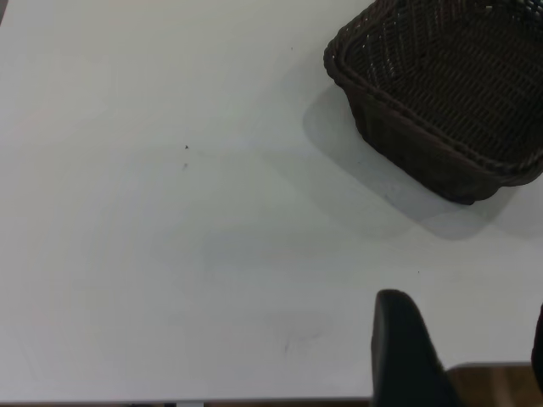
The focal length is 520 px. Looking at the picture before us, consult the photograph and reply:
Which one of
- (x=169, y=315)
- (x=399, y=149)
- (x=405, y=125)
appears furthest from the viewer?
(x=399, y=149)

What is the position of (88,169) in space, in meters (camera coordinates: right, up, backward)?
(-0.175, 0.038, -0.487)

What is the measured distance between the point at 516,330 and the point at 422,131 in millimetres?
181

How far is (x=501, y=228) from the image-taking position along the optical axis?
1.526 feet

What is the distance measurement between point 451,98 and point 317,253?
0.205 m

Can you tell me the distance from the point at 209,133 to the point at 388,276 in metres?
0.217

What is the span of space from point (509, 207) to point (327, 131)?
0.180 m

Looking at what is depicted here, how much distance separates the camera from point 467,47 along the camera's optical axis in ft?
1.754

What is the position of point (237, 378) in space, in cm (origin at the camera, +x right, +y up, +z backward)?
(-3.1, -13.1, -40.4)

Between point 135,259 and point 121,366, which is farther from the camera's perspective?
point 135,259

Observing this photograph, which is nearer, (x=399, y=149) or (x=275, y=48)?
(x=399, y=149)

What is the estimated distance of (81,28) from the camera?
56.3 centimetres

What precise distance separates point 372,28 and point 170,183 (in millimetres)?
228

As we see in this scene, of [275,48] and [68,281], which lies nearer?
[68,281]

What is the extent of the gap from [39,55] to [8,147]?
114mm

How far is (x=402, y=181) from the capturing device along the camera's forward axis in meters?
0.486

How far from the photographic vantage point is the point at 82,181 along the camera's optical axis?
18.92 inches

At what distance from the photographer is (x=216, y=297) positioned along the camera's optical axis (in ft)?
1.422

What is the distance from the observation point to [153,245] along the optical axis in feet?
1.488

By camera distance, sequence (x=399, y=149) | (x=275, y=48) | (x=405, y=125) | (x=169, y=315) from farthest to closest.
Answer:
(x=275, y=48)
(x=399, y=149)
(x=169, y=315)
(x=405, y=125)

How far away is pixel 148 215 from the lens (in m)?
0.466

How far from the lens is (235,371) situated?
0.407 meters

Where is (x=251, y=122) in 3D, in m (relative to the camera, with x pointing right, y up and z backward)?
(-0.025, 0.086, -0.513)
